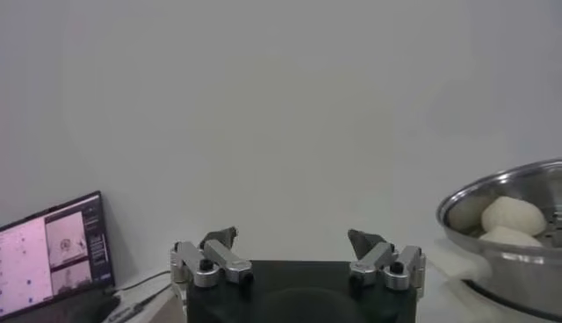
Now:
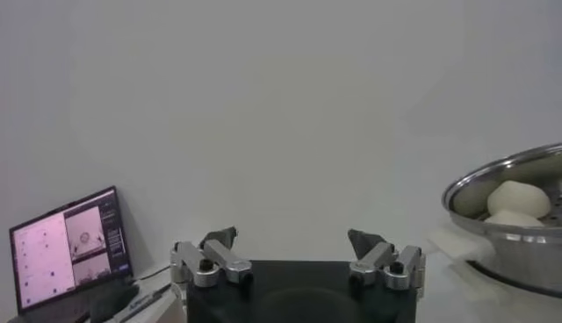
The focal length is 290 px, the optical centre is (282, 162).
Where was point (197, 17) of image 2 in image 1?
[191, 21]
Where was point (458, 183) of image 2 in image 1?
[453, 198]
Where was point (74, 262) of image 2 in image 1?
[52, 270]
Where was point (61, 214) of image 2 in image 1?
[42, 219]
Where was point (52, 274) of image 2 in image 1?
[28, 282]
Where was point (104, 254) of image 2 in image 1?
[86, 262]
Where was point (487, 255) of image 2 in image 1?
[484, 275]
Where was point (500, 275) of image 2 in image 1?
[496, 295]
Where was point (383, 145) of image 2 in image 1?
[376, 156]
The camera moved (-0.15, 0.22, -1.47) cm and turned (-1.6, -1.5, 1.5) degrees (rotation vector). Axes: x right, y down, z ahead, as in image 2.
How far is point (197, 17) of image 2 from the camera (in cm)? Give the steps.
Same point in image 1: (191, 21)
Lens distortion: small
Corrected for the turn = (191, 21) rotated by (1.6, 1.5, -1.5) degrees = (194, 14)
Shift in x = 194 - 197 = -3 px, too small to triangulate
Depth by eye ≈ 74.8 cm
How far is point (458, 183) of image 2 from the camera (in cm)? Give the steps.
Same point in image 1: (453, 198)
Lens distortion: small
Corrected for the turn = (453, 198) rotated by (1.6, 1.5, -1.5) degrees = (464, 186)
Shift in x = 464 - 458 = 6 px, too small to triangulate
Depth by eye ≈ 47.1 cm
